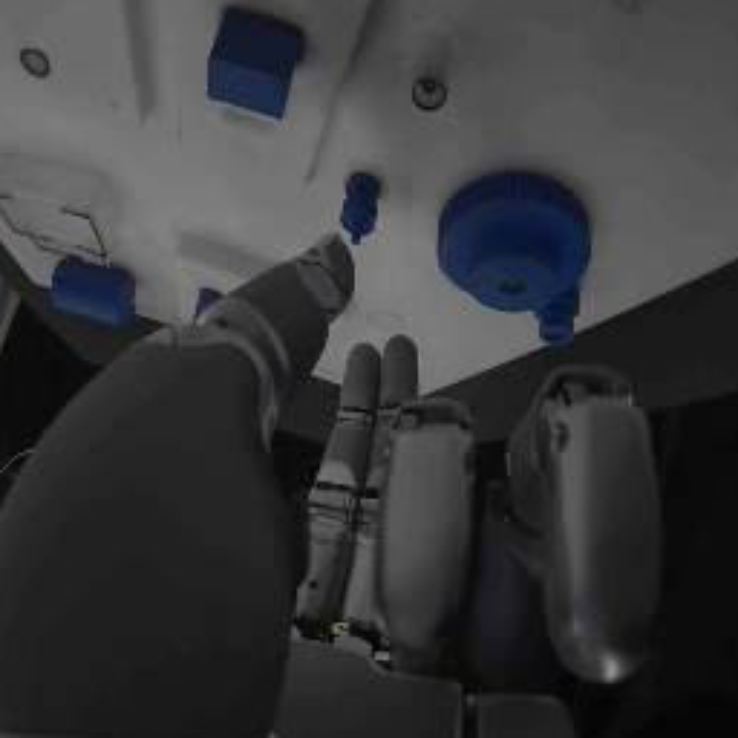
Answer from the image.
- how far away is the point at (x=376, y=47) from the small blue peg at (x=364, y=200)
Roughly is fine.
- Roughly 5 cm.
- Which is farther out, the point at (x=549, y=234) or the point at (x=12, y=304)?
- The point at (x=12, y=304).
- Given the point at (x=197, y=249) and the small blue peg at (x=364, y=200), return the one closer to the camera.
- The small blue peg at (x=364, y=200).
